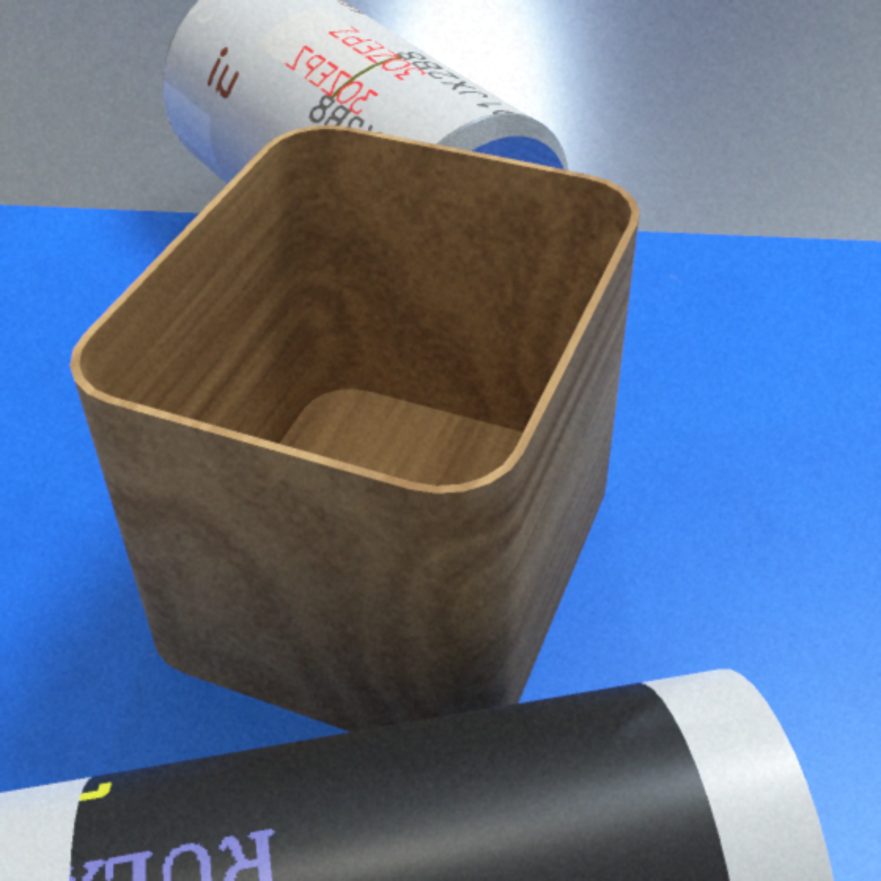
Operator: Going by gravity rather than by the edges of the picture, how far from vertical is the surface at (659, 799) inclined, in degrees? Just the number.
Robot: 85
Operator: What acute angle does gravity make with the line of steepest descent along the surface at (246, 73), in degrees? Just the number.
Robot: 45
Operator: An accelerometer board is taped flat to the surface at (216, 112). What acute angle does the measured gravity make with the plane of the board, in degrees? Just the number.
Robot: 19
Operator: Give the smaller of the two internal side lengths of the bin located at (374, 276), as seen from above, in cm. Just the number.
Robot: 8
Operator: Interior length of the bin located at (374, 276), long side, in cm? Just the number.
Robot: 9
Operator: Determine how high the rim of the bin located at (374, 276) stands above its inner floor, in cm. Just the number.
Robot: 8
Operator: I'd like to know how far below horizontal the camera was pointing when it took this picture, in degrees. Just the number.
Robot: 44
